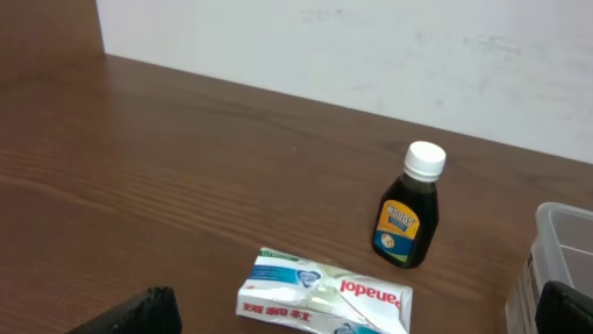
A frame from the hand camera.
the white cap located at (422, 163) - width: 1.2in
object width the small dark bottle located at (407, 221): 1.9in
